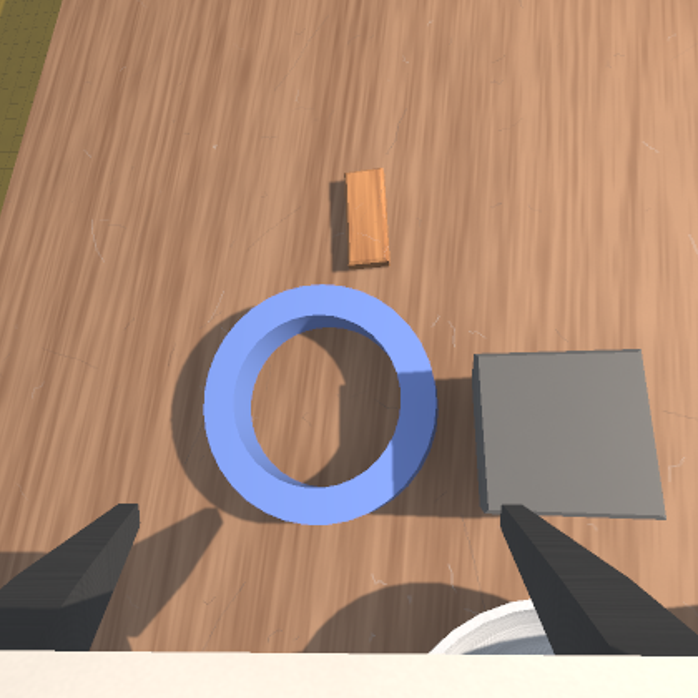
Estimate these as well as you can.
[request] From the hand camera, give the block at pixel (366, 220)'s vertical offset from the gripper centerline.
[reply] up: 2.6in
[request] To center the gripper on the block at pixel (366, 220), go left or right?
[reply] right
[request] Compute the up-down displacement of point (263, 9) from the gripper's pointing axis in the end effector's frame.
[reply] up: 7.5in
